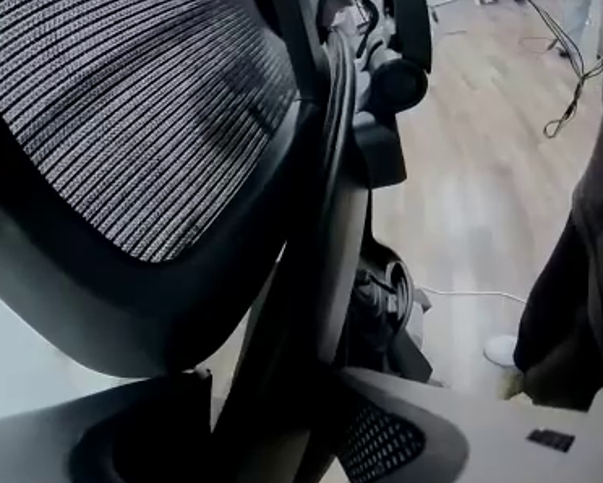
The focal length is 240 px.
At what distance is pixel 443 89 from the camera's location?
5.098 feet

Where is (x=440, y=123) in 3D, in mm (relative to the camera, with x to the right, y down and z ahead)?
(897, -741, 1408)

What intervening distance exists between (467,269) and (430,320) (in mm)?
265

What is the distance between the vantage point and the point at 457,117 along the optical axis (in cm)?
137.7

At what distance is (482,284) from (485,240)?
20.4cm

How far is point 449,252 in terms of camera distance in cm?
102.0

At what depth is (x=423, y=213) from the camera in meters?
1.168

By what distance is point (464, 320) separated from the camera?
2.832 feet

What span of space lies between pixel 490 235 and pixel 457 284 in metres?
0.277

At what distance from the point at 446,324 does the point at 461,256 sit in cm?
30.2

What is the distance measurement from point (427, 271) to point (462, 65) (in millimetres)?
1836

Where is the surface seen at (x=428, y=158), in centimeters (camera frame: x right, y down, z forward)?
(73.6, -47.4, 131.8)

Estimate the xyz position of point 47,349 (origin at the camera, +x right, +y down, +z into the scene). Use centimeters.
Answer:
(-118.3, 52.2, 73.4)

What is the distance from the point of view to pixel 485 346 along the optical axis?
776mm

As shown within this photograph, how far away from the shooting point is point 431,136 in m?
1.383

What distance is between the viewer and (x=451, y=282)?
95.7 centimetres

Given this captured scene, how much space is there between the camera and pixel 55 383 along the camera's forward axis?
0.728 m
